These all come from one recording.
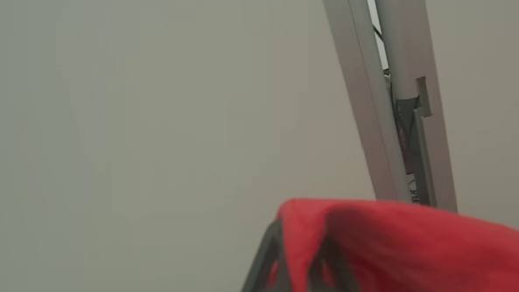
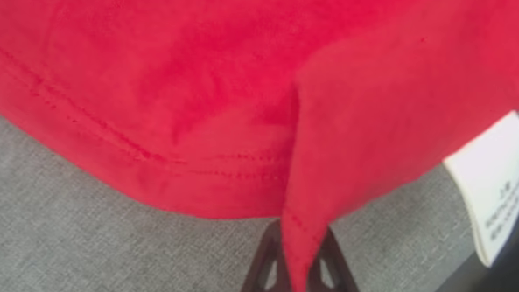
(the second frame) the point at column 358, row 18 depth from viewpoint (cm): 14.5
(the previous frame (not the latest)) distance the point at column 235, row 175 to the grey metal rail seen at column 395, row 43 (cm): 16.0
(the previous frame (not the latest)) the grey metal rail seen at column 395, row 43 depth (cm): 32.6
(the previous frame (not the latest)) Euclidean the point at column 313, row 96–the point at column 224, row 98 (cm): 6.7
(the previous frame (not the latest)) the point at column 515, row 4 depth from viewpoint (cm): 31.0
